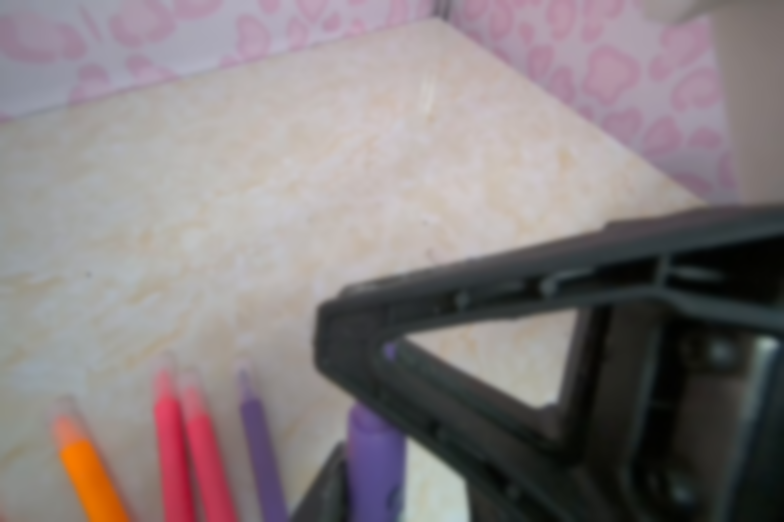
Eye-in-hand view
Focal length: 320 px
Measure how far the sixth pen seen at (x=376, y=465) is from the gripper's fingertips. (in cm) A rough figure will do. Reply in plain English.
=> About 2 cm.
